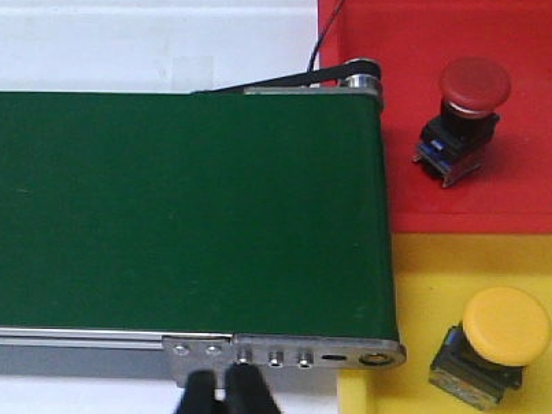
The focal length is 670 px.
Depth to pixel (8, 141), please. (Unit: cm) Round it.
Seen from the camera, pixel (8, 141) lies at a depth of 37 centimeters.
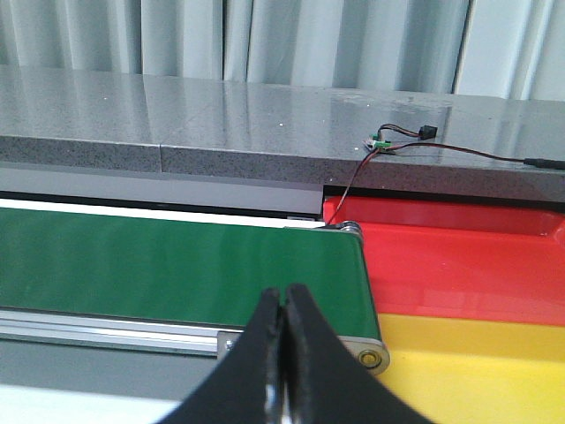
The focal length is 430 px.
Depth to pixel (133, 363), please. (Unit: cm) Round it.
Seen from the camera, pixel (133, 363) lies at a depth of 35 centimeters.
